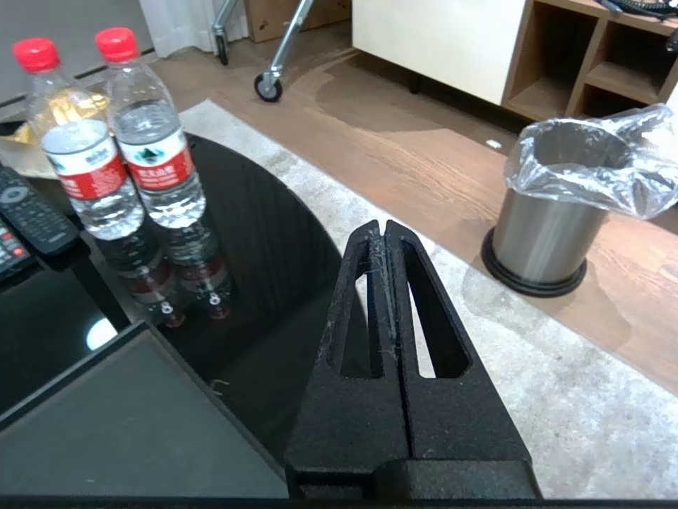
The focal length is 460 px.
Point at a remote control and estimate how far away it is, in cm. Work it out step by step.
Pixel: (42, 225)
Endpoints: (11, 225), (40, 195)
Span in pixels = sqrt((40 - 11)^2 + (225 - 195)^2) = 42 px
Real span: about 4.8 cm
Depth = focal length * real span / span in pixels = 460 * 4.8 / 42 = 52.6 cm
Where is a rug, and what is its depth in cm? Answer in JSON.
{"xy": [623, 442], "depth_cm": 79.1}
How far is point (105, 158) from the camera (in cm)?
46.3
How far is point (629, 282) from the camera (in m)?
1.028
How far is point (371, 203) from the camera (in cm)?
123.5
